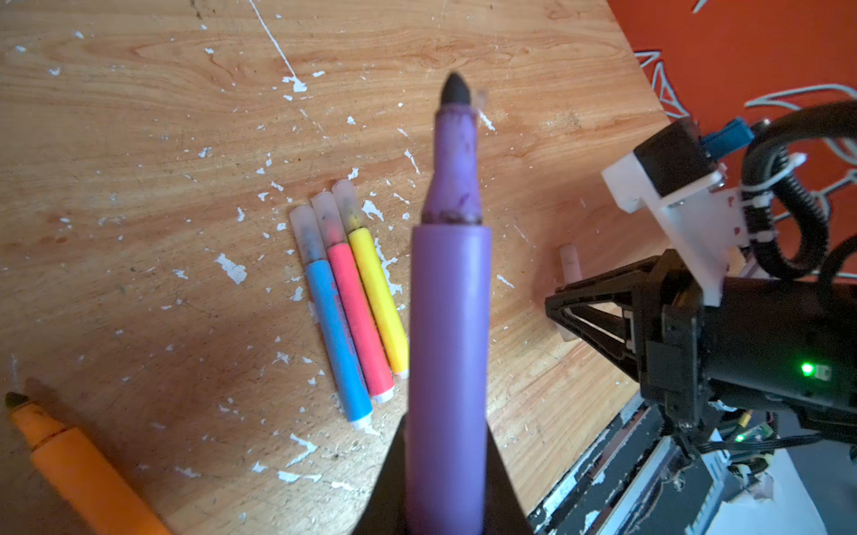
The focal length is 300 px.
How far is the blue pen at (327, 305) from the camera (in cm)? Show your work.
Actual size ≈ 13.8 cm
Opposite edges: (299, 207), (363, 427)
Size in pixels = √((363 - 299)² + (427 - 207)²) = 229 px
Distance from the camera = focal length · actual size / size in pixels = 300 · 13.8 / 229 = 18.1 cm
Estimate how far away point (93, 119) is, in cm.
17.3
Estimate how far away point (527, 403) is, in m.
0.24
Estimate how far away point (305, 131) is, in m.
0.22
